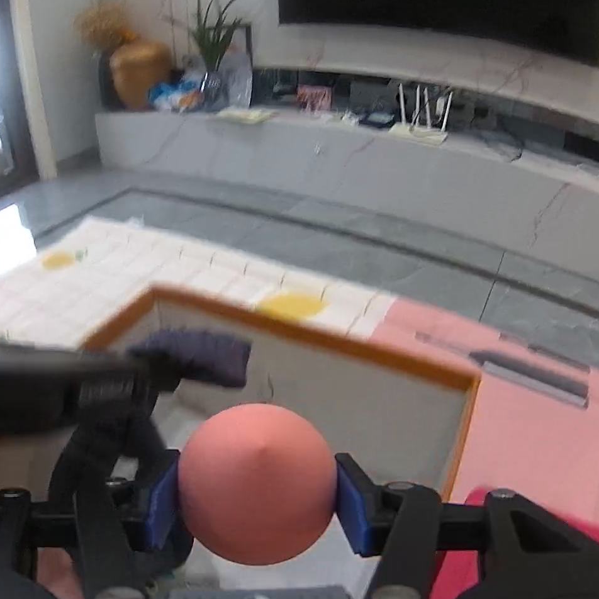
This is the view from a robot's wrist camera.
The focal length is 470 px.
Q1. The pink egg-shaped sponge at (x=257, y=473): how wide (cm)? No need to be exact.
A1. 5 centimetres

